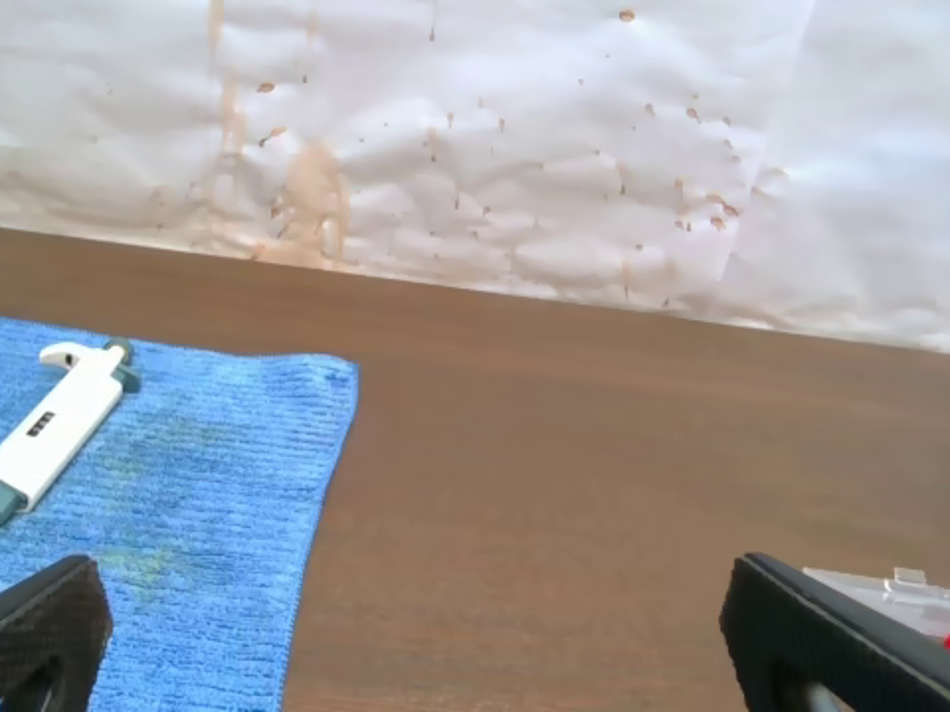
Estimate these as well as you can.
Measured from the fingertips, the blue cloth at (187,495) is 27.3 centimetres away.
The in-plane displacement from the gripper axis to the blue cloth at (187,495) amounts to 12.7 centimetres left and 14.4 centimetres down.
